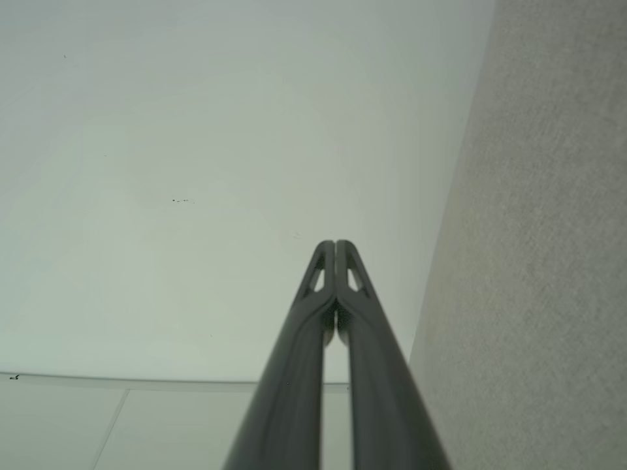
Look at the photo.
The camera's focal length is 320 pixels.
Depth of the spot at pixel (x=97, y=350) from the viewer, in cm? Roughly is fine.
101
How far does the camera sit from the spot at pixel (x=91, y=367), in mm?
1050
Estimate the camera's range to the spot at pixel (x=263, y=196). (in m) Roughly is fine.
0.70
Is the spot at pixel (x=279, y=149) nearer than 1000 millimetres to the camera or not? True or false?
True.
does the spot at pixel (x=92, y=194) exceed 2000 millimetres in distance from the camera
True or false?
False.
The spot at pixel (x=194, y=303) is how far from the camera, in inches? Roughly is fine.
35
